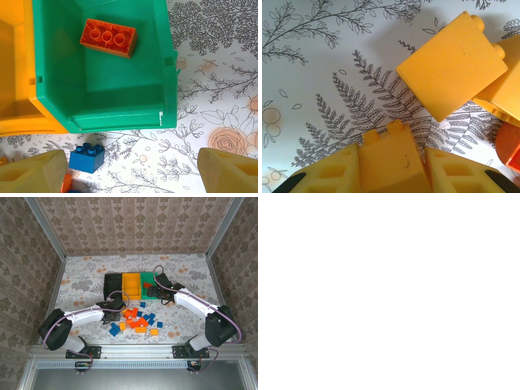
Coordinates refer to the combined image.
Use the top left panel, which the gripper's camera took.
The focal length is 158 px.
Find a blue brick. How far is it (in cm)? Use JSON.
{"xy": [86, 158], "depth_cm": 17.8}
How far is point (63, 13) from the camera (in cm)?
17.5
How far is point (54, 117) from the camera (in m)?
0.158
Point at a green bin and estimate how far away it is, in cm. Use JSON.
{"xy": [167, 80], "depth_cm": 11.7}
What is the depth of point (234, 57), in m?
0.176
